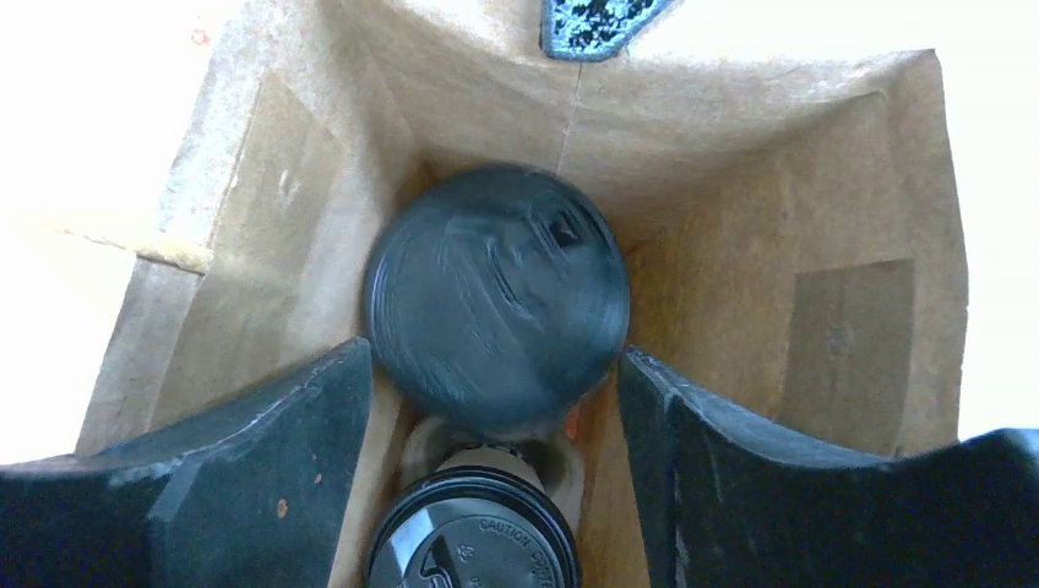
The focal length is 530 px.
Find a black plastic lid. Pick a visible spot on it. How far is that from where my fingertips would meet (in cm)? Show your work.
Where the fingertips would meet: pixel (493, 354), depth ≈ 14.9 cm
Black plastic lid: pixel (495, 278), depth ≈ 14.6 cm
Forward = object depth − fingertip depth = 14.6 − 14.9 = -0.3 cm
Right of the fingertips ≈ 0.1 cm
Down from the fingertips ≈ -2.1 cm
Total distance = √(forward² + right² + down²) = √((-0.3)² + 0.1² + (-2.1)²) = 2.1 cm
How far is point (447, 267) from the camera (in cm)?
14.8
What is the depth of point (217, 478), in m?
0.074
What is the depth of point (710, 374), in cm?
17.6
